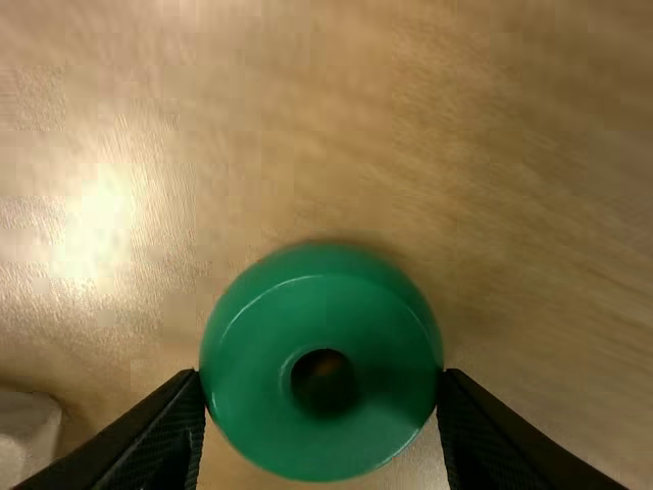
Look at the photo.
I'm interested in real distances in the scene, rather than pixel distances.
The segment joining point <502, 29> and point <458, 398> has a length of 9 cm.
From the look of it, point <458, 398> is 8 cm from the camera.
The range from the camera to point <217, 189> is 10 cm.
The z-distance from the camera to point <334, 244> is 10 cm.
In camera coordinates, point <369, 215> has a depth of 10 cm.
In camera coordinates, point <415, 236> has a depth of 10 cm.
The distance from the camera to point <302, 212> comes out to 10 cm.
